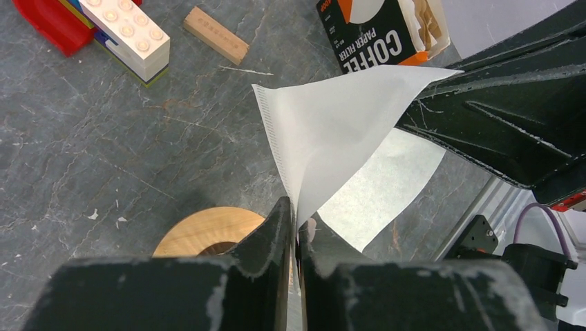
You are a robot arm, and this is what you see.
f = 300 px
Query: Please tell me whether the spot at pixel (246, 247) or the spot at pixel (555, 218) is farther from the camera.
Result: the spot at pixel (555, 218)
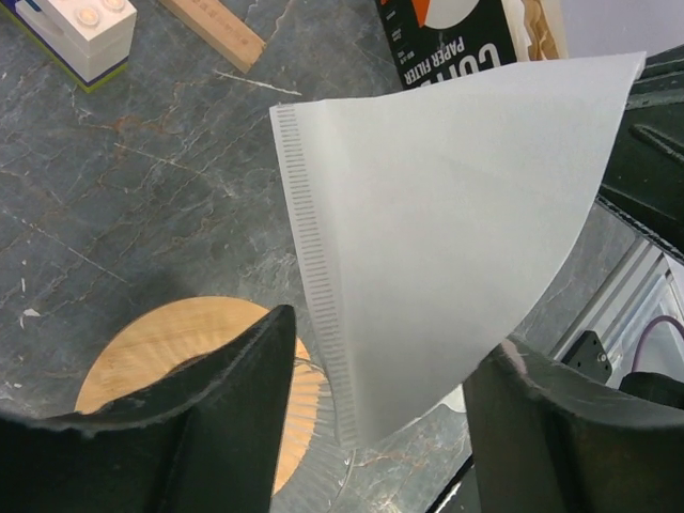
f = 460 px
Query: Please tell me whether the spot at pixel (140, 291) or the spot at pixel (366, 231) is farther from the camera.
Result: the spot at pixel (140, 291)
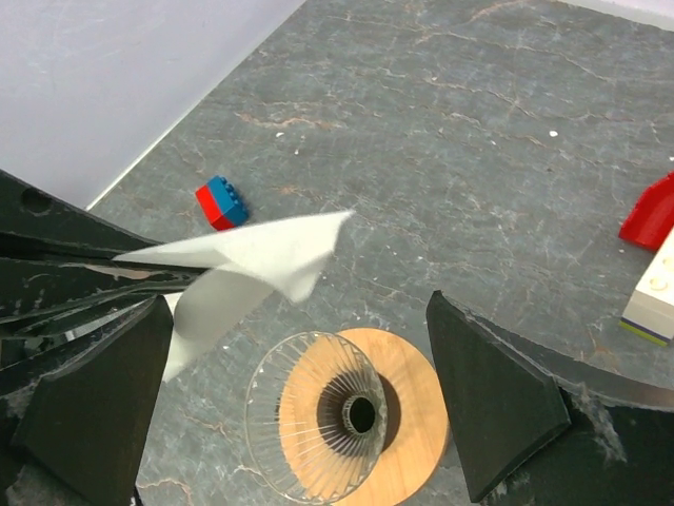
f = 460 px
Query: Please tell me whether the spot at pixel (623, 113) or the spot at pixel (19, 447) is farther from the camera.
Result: the spot at pixel (623, 113)
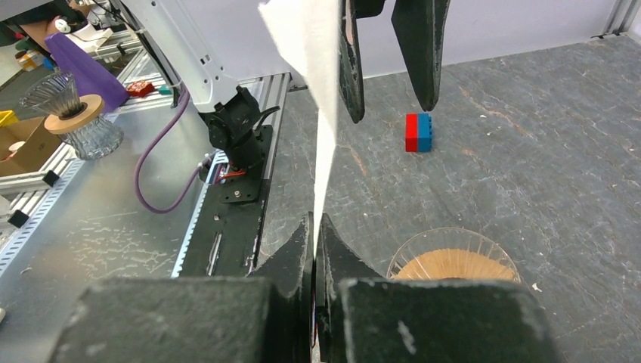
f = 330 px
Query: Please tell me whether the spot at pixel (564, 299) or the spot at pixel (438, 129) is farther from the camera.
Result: the spot at pixel (438, 129)
